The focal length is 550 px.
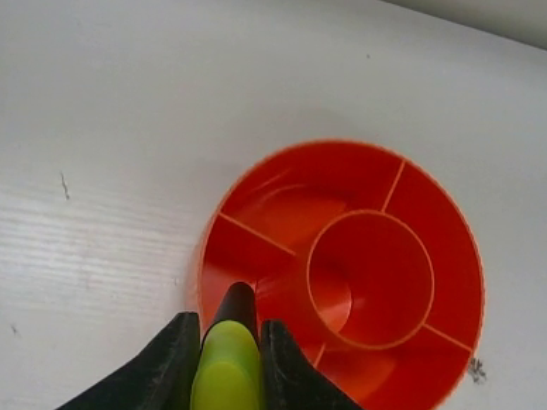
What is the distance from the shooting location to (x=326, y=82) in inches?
15.76

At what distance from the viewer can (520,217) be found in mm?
417

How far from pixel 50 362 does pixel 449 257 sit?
231mm

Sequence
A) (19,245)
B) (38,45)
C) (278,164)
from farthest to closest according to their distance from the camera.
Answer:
1. (38,45)
2. (19,245)
3. (278,164)

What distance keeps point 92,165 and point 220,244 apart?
0.12 m

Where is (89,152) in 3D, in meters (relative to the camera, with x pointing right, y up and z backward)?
(-0.115, 0.032, -0.343)

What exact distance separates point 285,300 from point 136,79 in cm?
19.1

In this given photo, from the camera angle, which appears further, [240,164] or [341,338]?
[240,164]

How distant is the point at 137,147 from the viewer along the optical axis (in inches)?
13.88

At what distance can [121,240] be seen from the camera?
1.099 ft

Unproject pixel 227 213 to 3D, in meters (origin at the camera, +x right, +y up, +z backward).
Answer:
(-0.024, -0.005, -0.292)

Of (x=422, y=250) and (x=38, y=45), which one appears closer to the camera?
(x=422, y=250)

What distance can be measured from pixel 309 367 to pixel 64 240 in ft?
0.85

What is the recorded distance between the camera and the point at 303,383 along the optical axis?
0.09 m

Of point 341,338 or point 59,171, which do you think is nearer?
point 341,338

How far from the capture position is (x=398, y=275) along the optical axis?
270 millimetres

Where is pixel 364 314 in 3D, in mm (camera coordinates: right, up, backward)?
(51, -61, -305)

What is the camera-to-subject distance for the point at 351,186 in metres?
0.33

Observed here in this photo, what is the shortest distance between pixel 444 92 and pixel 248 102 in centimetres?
15.1

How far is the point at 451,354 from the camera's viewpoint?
278 millimetres

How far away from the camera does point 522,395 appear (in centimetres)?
38.0

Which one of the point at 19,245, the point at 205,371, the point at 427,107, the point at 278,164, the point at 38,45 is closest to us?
the point at 205,371

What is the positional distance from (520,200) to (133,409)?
1.308 feet
